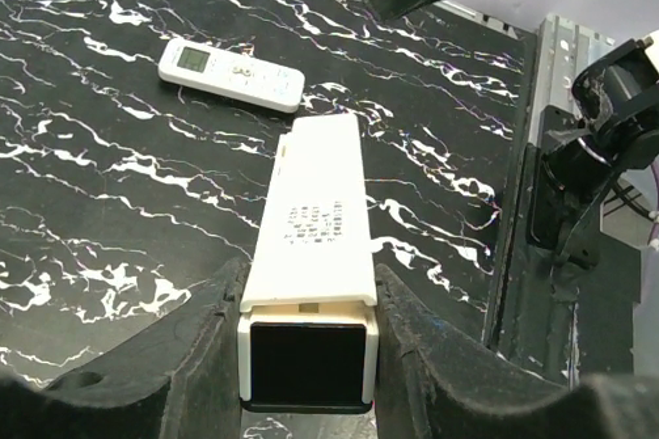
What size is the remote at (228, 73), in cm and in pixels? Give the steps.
Physical size ≈ 13.3 cm
Endpoints: (161, 56), (302, 93)
Apparent size = √((302 - 161)² + (93 - 56)²) = 146 px
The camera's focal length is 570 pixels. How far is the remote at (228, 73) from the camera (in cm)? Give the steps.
Depth = focal length · physical size / apparent size = 570 · 13.3 / 146 = 51.9 cm
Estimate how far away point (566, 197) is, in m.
0.541
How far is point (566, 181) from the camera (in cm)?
53.9
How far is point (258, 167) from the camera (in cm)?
49.5
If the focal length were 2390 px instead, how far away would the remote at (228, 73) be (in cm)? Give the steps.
Depth = focal length · physical size / apparent size = 2390 · 13.3 / 146 = 217.7 cm
